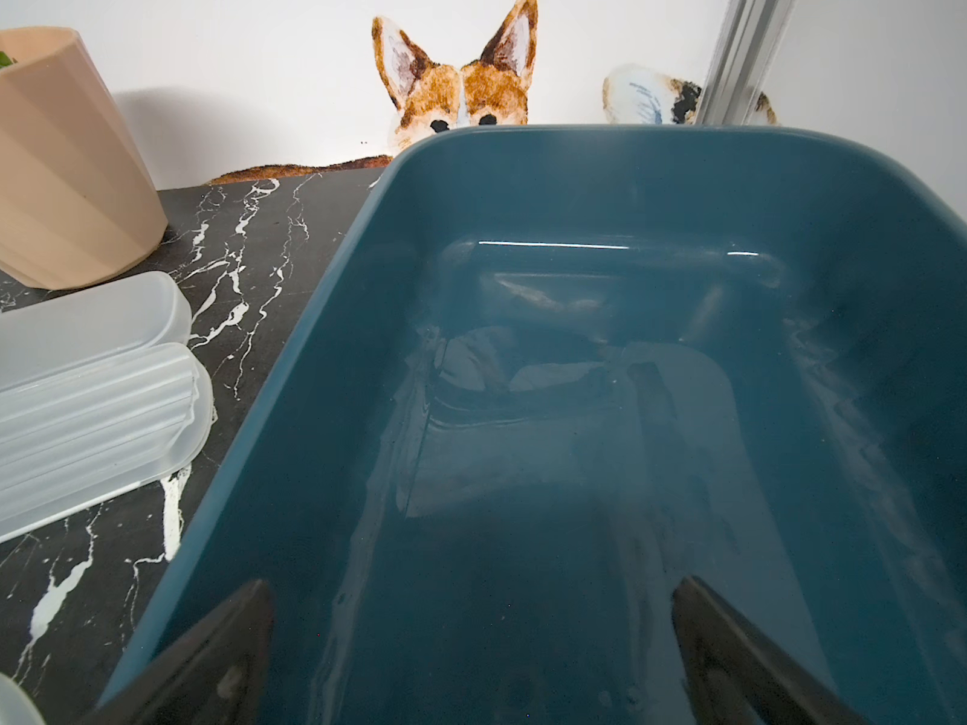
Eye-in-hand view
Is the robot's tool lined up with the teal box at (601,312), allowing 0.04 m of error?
no

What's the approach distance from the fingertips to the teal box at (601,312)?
Around 0.160 m forward.

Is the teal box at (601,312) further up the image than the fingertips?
Yes.

